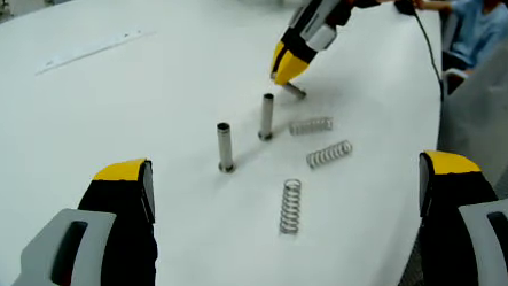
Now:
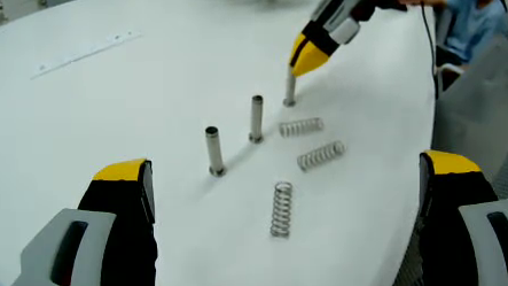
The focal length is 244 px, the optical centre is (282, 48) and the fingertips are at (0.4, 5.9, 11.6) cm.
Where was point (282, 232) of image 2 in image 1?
[291, 229]
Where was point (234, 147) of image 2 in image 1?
[243, 144]
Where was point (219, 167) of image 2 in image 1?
[229, 163]
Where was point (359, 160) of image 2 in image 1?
[367, 159]
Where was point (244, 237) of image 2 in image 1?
[252, 234]
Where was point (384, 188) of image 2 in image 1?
[391, 188]
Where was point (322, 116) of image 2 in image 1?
[331, 116]
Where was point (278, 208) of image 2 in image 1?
[286, 205]
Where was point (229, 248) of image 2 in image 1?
[238, 245]
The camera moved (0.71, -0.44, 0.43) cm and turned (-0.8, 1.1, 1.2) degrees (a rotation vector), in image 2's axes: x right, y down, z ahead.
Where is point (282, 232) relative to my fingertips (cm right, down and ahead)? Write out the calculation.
Match in image 1: (291, 229)
Lens distortion: too large to triangulate
Depth ≈ 16.3 cm
Right of the camera ≈ 0.0 cm
Down from the camera ≈ 15.5 cm
From the fingertips = (right, down, depth) − fingertips = (0.0, 15.5, 16.3) − (0.4, 5.9, 11.6) = (-0.4, 9.6, 4.7) cm
Is that point where the fingertips would close? no
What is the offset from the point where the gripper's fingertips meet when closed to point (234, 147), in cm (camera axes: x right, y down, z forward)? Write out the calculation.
Match in image 1: (243, 144)
Lens distortion: small
With the camera's turn undone = (243, 144) rotated by (0.8, -1.1, -1.2) degrees = (240, 141)
Disparity in x = 240 − 234 = 6 px, too small to triangulate
Depth ≈ 25.0 cm
Right of the camera ≈ -5.3 cm
Down from the camera ≈ 10.9 cm
From the fingertips = (right, down, depth) − fingertips = (-5.3, 10.9, 25.0) − (0.4, 5.9, 11.6) = (-5.7, 5.0, 13.4) cm
Is that point where the fingertips would close? no
